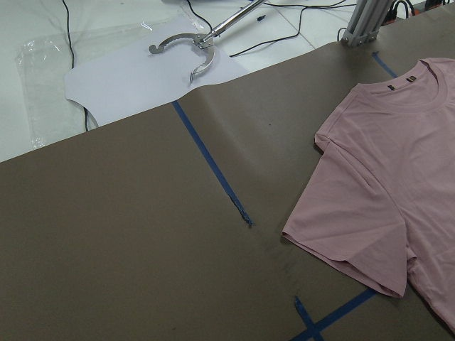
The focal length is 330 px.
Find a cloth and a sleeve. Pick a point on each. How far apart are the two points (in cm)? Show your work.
Cloth: at (373, 212), depth ≈ 47.4 cm
Sleeve: at (346, 220), depth ≈ 46.5 cm
Offset in the image plane ≈ 4.3 cm
Depth offset = 47.4 - 46.5 = 0.9 cm
Distance = sqrt(offset in the image plane^2 + depth offset^2) = sqrt(4.3^2 + 0.9^2) = 4.4 cm
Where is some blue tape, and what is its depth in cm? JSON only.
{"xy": [183, 117], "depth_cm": 54.1}
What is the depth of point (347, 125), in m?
0.552
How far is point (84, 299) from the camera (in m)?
0.394
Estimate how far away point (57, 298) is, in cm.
39.3
